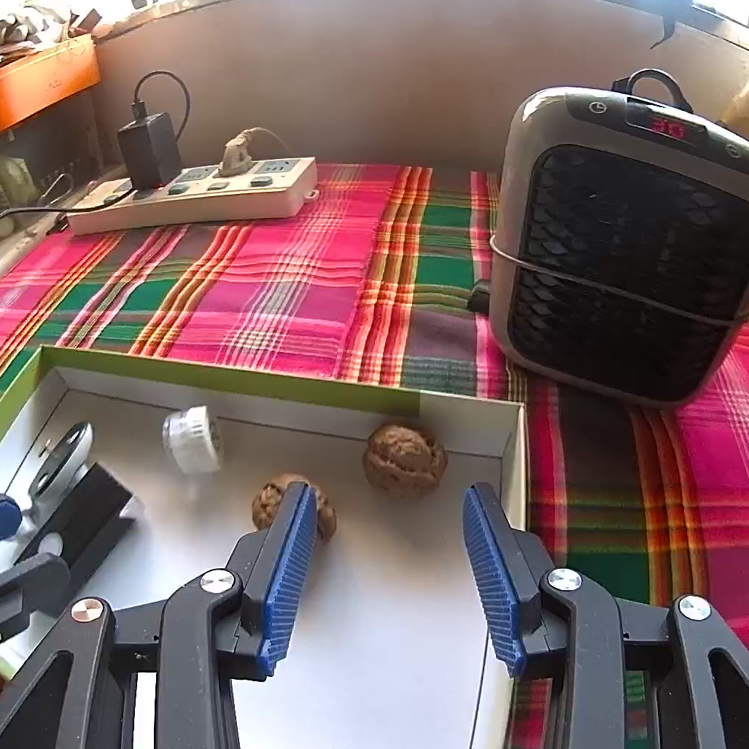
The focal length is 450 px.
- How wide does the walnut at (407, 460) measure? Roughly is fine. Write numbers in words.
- Twenty-eight millimetres
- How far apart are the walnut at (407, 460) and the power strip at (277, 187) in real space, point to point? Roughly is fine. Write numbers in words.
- Two hundred fifty-six millimetres
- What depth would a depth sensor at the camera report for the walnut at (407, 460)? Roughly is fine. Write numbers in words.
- One hundred forty-nine millimetres
